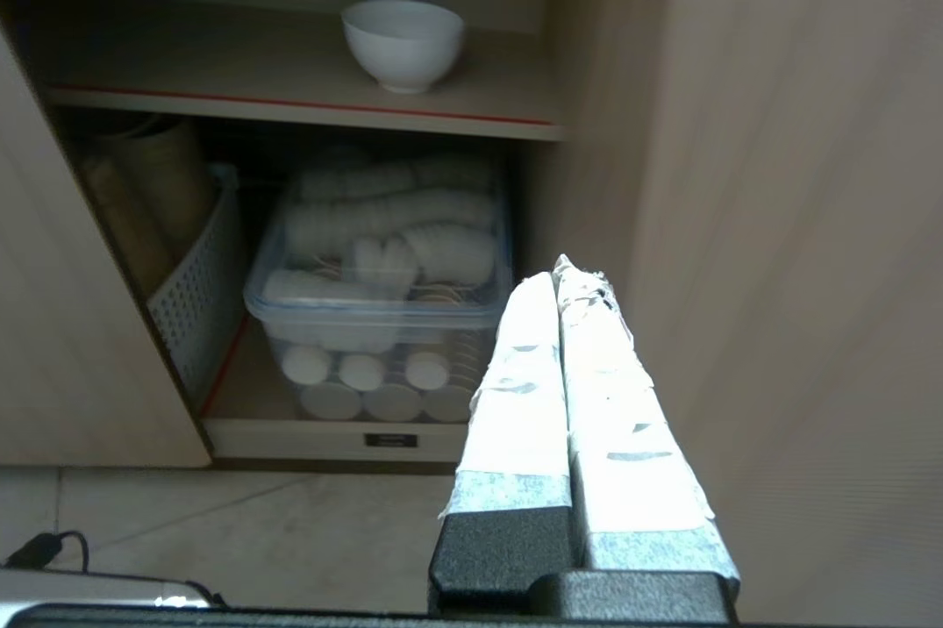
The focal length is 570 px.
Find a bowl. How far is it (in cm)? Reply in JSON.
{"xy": [408, 64], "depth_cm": 52.9}
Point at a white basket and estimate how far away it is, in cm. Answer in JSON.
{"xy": [197, 299], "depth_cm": 73.3}
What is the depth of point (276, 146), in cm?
95.0
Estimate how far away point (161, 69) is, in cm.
55.8
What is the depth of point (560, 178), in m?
0.53
